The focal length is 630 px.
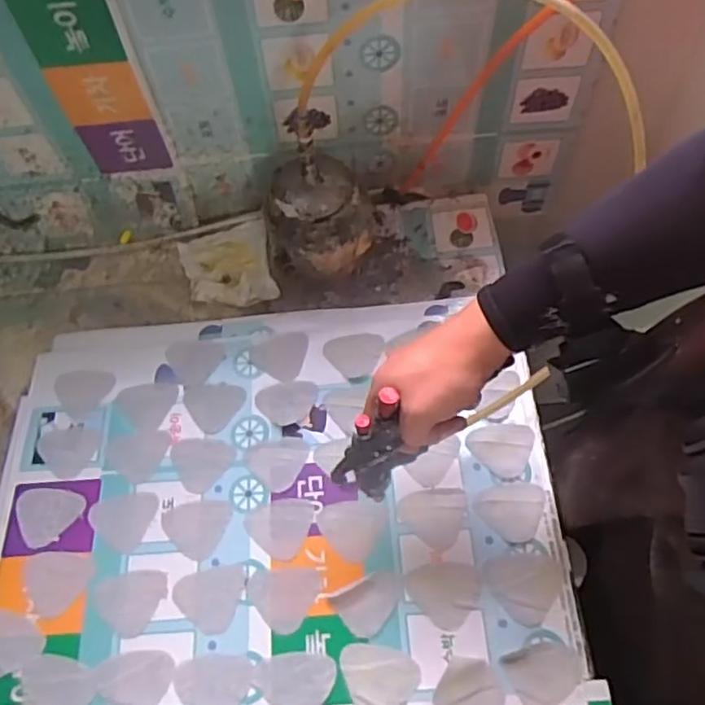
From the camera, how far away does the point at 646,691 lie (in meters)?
0.52

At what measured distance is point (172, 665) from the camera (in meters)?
0.55

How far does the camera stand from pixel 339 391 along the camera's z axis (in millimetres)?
657

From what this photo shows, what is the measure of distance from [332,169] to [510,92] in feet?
0.67

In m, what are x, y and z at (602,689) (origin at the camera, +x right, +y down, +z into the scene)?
(0.209, 0.281, 0.527)

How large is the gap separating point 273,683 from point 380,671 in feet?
0.30

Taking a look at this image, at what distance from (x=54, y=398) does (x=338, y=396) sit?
30.1 centimetres

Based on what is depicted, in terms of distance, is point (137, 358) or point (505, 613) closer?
point (505, 613)

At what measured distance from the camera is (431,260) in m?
0.73

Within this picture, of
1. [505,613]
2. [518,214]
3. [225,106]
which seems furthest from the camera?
[518,214]

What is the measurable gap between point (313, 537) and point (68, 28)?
508 millimetres

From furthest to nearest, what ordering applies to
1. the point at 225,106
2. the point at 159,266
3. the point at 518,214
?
the point at 518,214, the point at 159,266, the point at 225,106

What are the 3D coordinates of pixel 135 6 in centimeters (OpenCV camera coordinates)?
(-18.7, -29.8, 54.4)

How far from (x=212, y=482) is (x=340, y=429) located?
13.6 cm

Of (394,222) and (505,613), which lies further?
(394,222)

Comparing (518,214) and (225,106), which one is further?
(518,214)

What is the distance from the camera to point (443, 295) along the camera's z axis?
70.3 cm

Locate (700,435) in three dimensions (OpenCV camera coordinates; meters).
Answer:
(0.227, 0.054, 0.412)

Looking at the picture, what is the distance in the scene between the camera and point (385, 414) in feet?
1.51

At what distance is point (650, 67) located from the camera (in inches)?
25.31

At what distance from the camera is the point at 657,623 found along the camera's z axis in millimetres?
472

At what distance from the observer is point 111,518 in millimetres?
607

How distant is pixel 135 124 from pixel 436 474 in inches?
18.45
